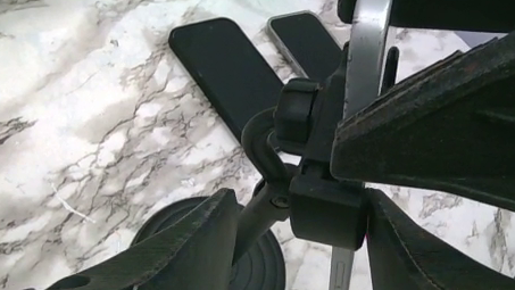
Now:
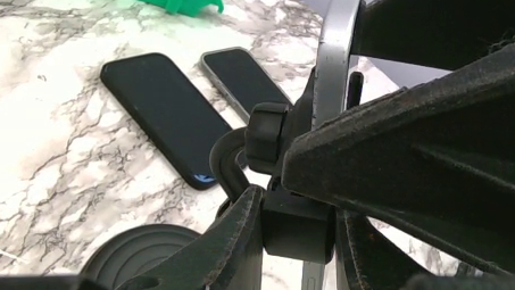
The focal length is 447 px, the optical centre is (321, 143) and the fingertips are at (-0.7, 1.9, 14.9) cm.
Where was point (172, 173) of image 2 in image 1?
[232, 141]
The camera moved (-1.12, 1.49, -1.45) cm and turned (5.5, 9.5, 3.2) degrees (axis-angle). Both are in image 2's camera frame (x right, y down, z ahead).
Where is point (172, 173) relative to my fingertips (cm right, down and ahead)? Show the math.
In image 1: (232, 141)
Lens distortion: small
Without the rotation = (232, 141) rotated by (-5.5, -9.5, -3.2) degrees = (152, 192)
Disparity in x = 152 − 172 = -20 px
Pixels from centre = 152 − 321 = -169 px
Depth = (focal length × move right − pixels from centre × move ahead) / disparity = (447 × (-1.12) − (-169) × (-1.45)) / (-20) = (-500.64 − 245.05) / (-20) = -745.69 / (-20) = 37.3 cm
Right of the camera = (x − centre x) × depth / focal length = (172 − 321) × 37.3 / 447 = -12.4 cm
Down from the camera = (y − centre y) × depth / focal length = (173 − 143) × 37.3 / 447 = 2.5 cm
Offset = (right, down, depth) − fingertips = (-12.4, 2.5, 37.3) − (-0.7, 1.9, 14.9) = (-11.7, 0.6, 22.4) cm
Between the fingers? no
